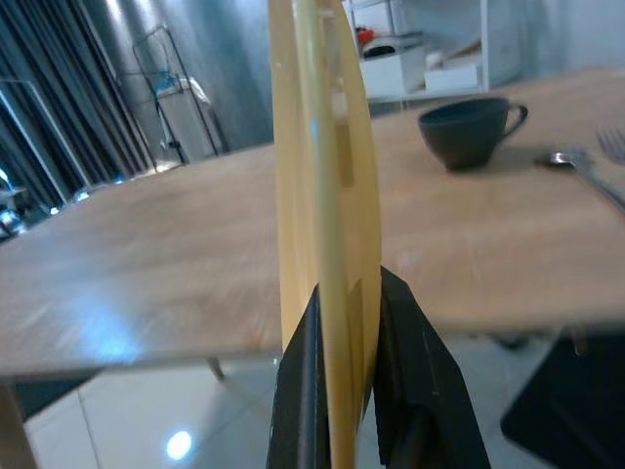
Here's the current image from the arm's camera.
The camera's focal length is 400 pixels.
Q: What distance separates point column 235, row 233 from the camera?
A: Its depth is about 0.449 m.
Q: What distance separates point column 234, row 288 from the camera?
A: Its depth is about 0.342 m.
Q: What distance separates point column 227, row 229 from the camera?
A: Its depth is about 0.470 m.
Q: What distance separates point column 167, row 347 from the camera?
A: Its depth is about 0.297 m.
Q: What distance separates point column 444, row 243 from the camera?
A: Its depth is about 0.307 m.
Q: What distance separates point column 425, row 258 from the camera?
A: Its depth is about 0.297 m.
